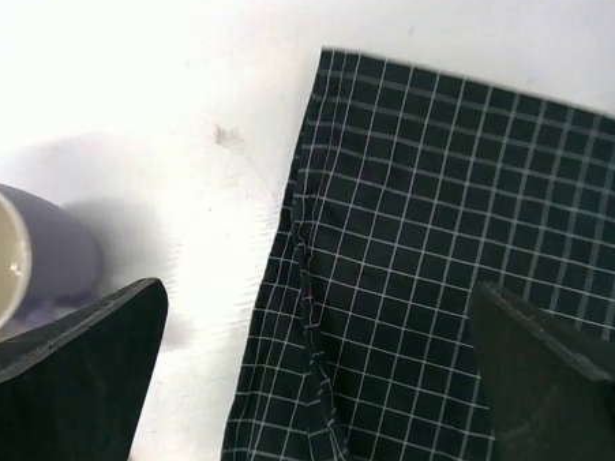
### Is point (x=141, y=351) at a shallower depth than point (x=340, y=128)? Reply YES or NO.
YES

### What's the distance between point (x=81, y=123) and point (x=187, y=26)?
9.4 cm

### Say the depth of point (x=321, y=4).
35.1 cm

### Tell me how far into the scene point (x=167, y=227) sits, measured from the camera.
34.3 cm

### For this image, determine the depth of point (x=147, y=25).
35.7 cm

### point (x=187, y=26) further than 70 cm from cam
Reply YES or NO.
NO

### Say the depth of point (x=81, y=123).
35.3 cm

